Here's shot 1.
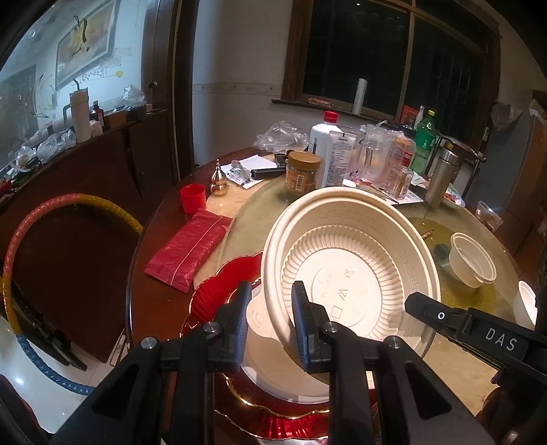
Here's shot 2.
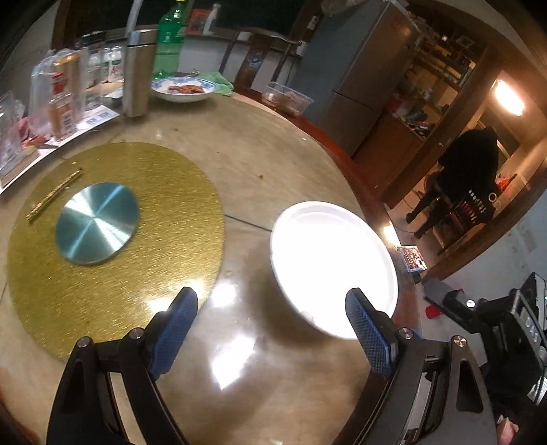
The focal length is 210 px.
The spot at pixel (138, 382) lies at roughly 4 cm from the camera.
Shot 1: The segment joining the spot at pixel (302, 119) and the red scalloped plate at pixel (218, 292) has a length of 155 cm.
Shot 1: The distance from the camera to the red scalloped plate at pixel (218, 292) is 19 cm.
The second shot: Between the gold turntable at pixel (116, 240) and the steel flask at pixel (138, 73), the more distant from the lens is the steel flask.
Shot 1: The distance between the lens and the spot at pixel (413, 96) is 117 cm.
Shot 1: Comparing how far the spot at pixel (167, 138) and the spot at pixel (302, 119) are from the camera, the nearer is the spot at pixel (167, 138).
